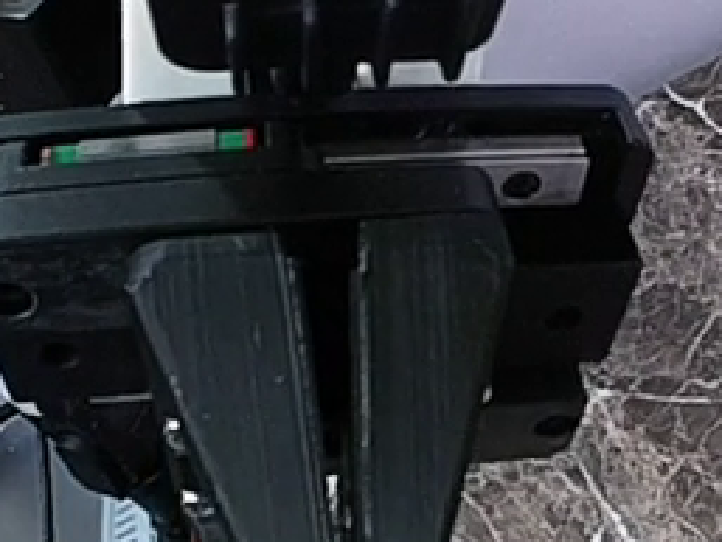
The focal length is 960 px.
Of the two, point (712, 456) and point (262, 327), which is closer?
point (262, 327)

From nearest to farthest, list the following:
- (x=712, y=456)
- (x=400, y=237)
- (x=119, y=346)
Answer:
(x=400, y=237) < (x=119, y=346) < (x=712, y=456)

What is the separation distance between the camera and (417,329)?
0.12m

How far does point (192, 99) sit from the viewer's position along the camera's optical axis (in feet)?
0.44

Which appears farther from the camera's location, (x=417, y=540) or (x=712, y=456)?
(x=712, y=456)

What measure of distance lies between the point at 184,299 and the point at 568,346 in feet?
0.24

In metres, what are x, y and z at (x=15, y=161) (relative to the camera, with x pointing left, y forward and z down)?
(0.047, 0.125, -0.015)

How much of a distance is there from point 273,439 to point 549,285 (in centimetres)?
5.7

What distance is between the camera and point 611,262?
144 mm

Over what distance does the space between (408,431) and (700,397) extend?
1.322ft

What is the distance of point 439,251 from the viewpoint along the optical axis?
11.9cm

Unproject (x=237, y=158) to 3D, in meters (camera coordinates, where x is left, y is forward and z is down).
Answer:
(0.016, 0.126, -0.015)

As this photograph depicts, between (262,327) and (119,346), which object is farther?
(119,346)

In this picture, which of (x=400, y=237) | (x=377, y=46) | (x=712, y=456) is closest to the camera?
(x=377, y=46)

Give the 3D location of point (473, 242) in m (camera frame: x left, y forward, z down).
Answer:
(-0.014, 0.120, -0.004)

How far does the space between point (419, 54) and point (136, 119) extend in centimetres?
4.9

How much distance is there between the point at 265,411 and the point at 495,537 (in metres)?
0.39

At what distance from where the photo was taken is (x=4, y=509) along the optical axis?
0.69m

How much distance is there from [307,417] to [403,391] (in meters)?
0.01

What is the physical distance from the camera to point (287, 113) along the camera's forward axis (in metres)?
0.13

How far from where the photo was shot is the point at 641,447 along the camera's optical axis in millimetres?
472

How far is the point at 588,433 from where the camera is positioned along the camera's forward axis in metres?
0.49

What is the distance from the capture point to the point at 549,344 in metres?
0.16
